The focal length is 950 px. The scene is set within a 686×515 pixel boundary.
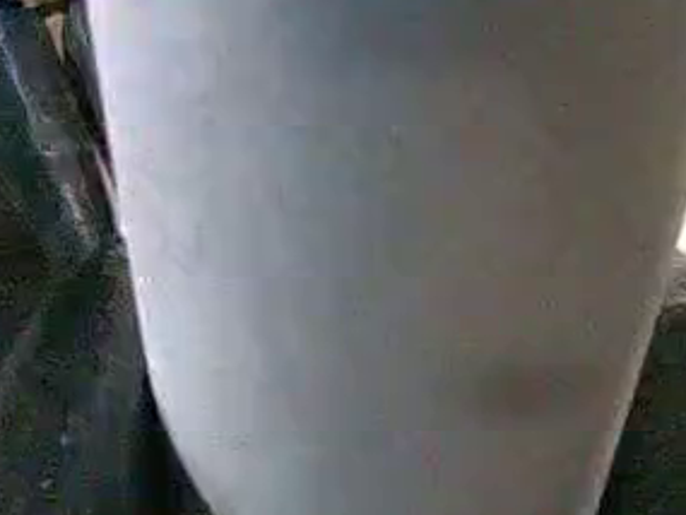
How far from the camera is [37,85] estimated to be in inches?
6.11

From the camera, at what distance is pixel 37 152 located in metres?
0.154

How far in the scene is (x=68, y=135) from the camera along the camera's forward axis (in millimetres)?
156

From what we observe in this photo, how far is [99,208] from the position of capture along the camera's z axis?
15.4 centimetres

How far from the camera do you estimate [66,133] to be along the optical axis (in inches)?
6.12

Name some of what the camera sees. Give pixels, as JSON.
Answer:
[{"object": "leg", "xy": [403, 102]}]

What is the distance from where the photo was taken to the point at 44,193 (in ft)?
0.509
